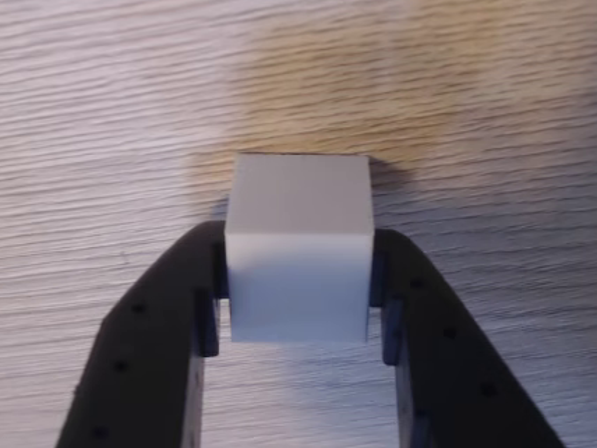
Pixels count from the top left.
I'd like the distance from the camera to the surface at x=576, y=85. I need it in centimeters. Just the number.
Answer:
11.3
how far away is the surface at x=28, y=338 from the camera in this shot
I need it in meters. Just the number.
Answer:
0.146
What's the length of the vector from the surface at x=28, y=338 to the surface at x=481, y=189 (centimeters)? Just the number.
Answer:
13.6
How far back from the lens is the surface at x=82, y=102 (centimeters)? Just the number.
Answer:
12.1
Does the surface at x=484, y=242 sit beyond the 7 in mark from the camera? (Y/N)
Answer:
N
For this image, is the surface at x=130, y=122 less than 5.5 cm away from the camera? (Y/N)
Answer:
N
